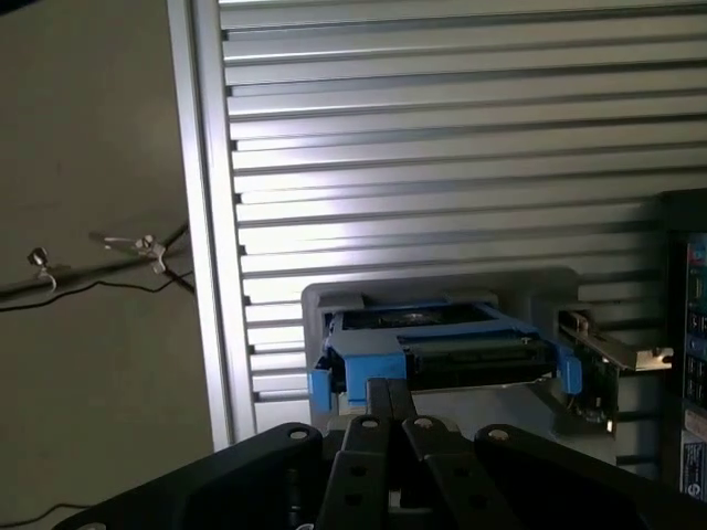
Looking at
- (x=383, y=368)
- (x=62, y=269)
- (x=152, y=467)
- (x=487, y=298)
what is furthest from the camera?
(x=152, y=467)

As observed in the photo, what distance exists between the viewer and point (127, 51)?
113.9 centimetres

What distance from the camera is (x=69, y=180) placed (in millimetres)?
1183

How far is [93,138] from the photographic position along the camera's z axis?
116.8 cm

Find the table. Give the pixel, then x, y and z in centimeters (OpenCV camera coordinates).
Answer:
[442,131], at (6.8, -10.5, 33.2)

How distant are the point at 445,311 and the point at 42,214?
1.309 metres

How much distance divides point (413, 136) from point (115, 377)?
1.213m

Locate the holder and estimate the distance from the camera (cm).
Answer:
(442,285), 34.2 cm

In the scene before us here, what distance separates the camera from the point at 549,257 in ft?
1.129

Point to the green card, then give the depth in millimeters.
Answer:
(605, 384), 276 millimeters

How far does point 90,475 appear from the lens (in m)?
1.258

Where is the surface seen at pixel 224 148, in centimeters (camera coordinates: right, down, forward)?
(-9.8, -9.3, 33.1)

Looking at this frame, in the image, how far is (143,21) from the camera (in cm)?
112.8

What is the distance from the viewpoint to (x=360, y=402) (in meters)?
0.186

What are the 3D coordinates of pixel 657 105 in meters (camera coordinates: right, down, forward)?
(0.235, -0.127, 0.332)

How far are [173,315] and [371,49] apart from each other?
104.7 cm

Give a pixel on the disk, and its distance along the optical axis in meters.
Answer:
(442, 360), 0.193 meters

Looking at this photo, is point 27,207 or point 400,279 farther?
point 27,207

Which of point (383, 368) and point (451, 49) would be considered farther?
point (451, 49)

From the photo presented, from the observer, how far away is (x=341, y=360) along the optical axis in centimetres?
19.8

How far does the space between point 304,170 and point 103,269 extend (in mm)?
507
